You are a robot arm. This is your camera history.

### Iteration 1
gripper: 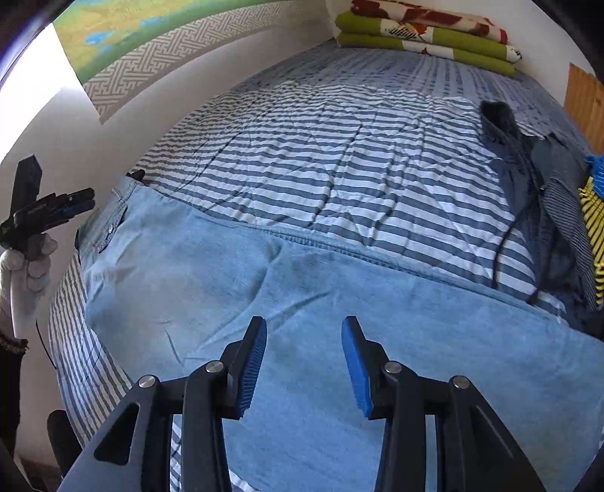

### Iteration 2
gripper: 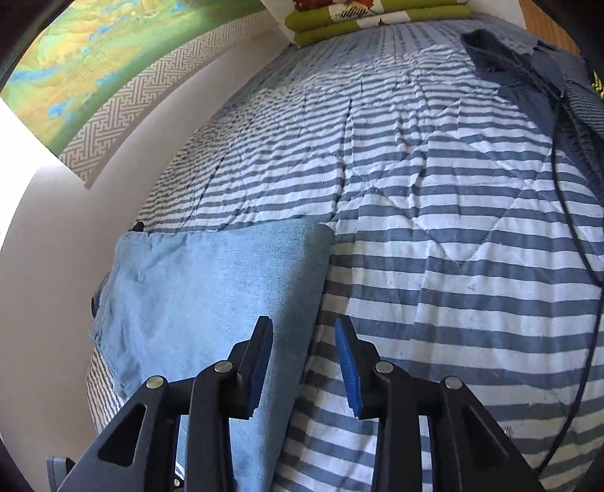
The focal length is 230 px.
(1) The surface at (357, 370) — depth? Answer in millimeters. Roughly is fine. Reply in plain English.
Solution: It's 79 mm away.
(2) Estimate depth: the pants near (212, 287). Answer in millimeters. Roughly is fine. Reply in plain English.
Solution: Roughly 203 mm from the viewpoint.
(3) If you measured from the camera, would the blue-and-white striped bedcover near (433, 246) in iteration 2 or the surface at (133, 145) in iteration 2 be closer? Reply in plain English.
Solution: The blue-and-white striped bedcover near (433, 246) in iteration 2 is the nearer one.
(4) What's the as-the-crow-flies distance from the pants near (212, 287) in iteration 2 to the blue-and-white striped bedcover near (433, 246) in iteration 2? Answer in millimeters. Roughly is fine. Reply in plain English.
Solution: Close to 185 mm.
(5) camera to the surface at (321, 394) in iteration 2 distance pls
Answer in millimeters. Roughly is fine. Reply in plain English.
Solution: Roughly 142 mm.
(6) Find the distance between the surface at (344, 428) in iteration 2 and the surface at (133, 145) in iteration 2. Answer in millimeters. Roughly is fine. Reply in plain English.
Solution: Around 874 mm.
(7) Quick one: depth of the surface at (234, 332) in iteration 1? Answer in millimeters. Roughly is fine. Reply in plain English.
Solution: About 214 mm from the camera.
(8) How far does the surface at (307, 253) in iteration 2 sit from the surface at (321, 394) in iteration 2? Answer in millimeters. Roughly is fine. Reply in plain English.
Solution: My estimate is 98 mm.
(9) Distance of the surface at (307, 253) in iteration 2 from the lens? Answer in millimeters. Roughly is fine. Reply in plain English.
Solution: 161 mm or so.
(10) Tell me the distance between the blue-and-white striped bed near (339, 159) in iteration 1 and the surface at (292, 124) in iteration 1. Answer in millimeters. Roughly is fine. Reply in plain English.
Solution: Estimated: 161 mm.
